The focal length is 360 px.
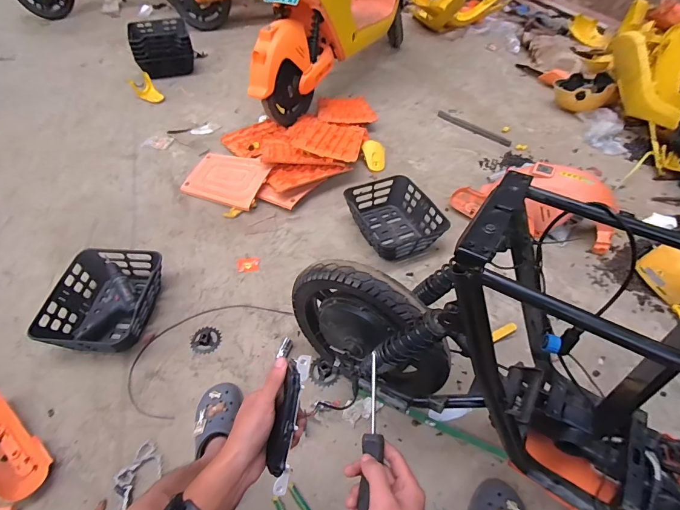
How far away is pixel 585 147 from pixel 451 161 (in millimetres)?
656

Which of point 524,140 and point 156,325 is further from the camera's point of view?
point 524,140

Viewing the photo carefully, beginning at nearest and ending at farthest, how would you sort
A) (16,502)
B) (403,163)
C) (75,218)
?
(16,502) → (75,218) → (403,163)

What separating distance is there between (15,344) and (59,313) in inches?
5.86

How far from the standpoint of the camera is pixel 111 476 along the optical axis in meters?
0.765

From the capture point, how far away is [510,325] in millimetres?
1046

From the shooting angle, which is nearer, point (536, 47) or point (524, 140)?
point (524, 140)

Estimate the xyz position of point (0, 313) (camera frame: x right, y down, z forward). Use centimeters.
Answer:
(-103.8, 18.0, 104.4)

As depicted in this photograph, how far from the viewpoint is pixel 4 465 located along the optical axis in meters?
0.771

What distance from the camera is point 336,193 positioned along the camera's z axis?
4.757 ft

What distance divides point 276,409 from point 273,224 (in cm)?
99.7

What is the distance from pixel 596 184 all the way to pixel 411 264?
0.652 metres

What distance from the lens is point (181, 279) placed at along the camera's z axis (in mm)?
1164

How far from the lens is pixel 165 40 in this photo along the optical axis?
2.007 metres

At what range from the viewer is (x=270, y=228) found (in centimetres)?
133.9

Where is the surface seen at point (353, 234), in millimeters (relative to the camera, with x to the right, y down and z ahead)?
(45, -72, 1322)

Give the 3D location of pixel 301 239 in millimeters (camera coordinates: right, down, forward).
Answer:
(-142, -54, 1307)

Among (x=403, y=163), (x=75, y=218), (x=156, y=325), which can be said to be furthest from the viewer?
(x=403, y=163)

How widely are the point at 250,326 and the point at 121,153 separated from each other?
3.585 feet

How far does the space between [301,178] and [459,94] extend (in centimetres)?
126.5

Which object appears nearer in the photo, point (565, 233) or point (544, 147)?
point (565, 233)

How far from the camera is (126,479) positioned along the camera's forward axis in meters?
0.765

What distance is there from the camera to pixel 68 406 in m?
0.878
